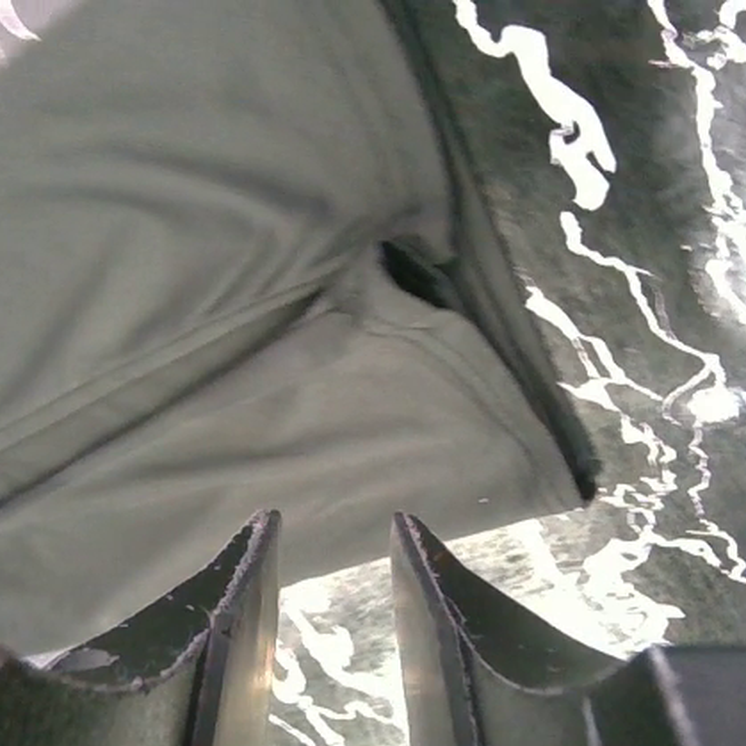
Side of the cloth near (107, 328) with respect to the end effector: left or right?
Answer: Left
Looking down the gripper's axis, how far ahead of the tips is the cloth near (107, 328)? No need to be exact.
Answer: 13 centimetres
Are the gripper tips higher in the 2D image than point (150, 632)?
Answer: Yes
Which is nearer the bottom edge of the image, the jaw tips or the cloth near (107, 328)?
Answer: The jaw tips
